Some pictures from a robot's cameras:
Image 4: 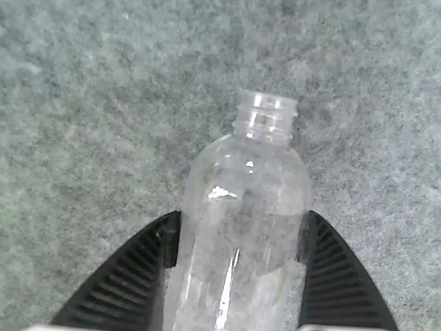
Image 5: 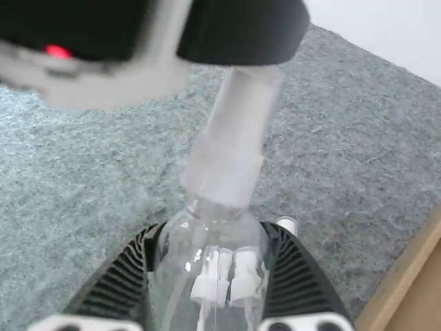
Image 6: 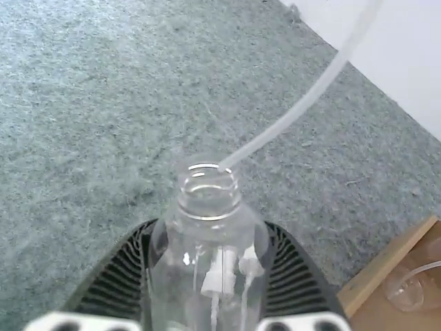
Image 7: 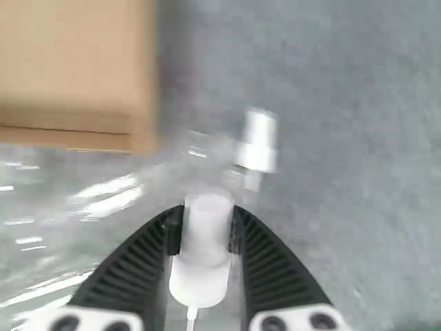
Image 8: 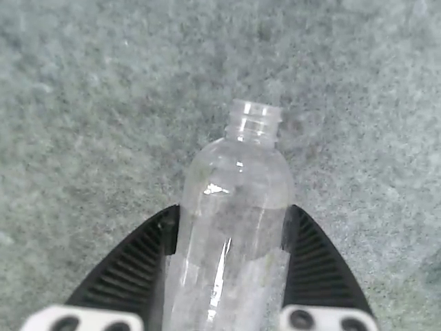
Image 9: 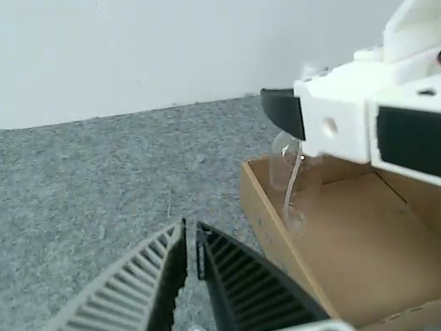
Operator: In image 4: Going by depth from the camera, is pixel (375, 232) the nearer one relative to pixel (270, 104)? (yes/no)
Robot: no
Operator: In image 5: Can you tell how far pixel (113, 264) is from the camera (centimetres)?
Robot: 9.3
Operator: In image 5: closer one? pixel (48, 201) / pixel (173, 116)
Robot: pixel (48, 201)
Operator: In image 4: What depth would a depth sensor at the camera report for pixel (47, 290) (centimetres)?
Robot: 14.3
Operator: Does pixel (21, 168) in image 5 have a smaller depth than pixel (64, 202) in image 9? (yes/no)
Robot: yes
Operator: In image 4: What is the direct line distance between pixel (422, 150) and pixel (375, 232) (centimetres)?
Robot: 4.0
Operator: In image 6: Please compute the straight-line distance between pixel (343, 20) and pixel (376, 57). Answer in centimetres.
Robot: 7.0
